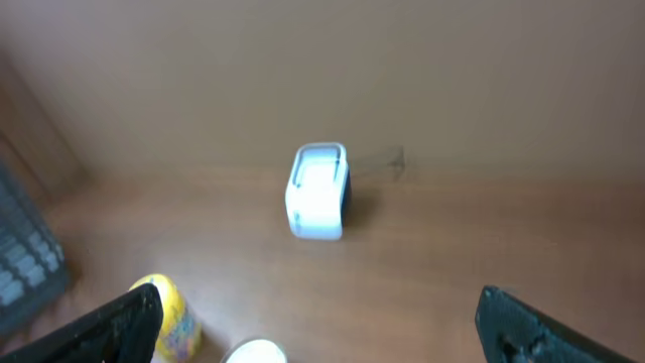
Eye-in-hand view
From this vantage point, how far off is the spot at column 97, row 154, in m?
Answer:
About 0.913 m.
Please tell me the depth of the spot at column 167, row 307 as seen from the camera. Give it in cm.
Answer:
About 35.4 cm.
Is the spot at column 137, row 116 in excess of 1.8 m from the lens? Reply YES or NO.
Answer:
NO.
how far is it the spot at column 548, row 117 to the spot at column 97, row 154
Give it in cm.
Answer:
About 106.3 cm.
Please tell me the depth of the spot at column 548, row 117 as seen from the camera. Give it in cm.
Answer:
About 49.8 cm.
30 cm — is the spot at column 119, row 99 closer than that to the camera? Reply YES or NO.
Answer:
NO.
